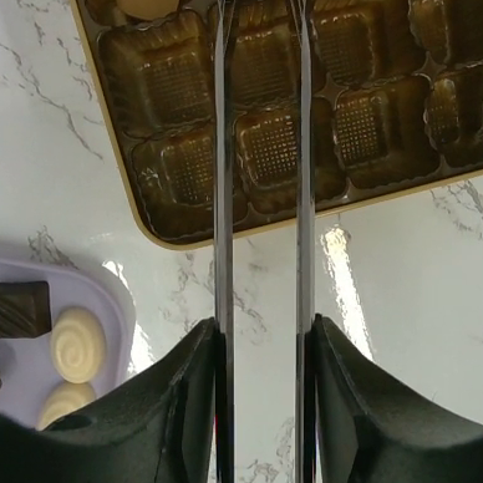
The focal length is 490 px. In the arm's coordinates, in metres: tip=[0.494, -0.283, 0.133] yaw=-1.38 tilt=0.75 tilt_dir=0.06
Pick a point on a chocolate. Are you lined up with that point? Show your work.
Chocolate: pixel (18, 308)
Spot straight below the gripper: (241, 272)
Gap right in the image ≈ -0.111 m
Gap up in the image ≈ -0.013 m
Image right, in the arm's axes = (cos(yaw), sin(yaw)) = (cos(-1.38), sin(-1.38)) = (0.190, -0.982)
Image up, in the arm's axes = (-sin(yaw), cos(yaw)) = (0.982, 0.190)
Move = gap right × image right + gap up × image up = -0.111 × (0.190, -0.982) + (-0.013) × (0.982, 0.190) = (-0.034, 0.107) m
Target = tip + move = (0.494, -0.283) + (-0.034, 0.107) = (0.460, -0.176) m
Distance to move = √((-0.034)² + 0.107²) = 0.112 m
Lined up (within 0.02 m)? 0.112 ≥ 0.02, so no
